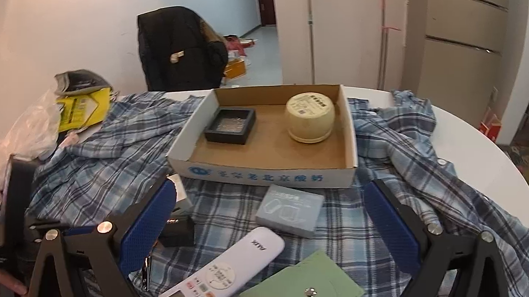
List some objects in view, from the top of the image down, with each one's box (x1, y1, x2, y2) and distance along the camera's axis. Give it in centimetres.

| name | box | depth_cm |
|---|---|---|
| black chair | [138, 7, 228, 92] | 139.1 |
| cardboard box tray | [168, 85, 357, 188] | 31.6 |
| yellow plastic package | [57, 88, 110, 132] | 46.6 |
| cream round container | [285, 92, 335, 144] | 29.8 |
| black square box | [204, 107, 256, 145] | 37.1 |
| gray box | [255, 185, 324, 238] | 21.8 |

